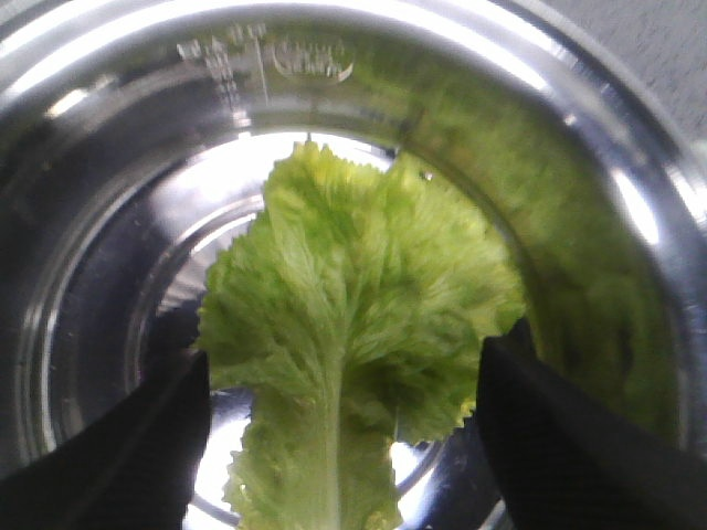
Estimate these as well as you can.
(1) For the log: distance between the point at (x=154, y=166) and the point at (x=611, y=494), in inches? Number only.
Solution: 7.7
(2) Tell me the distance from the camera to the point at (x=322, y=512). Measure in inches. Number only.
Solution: 7.1
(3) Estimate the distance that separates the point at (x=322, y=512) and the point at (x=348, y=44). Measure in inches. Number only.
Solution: 6.1
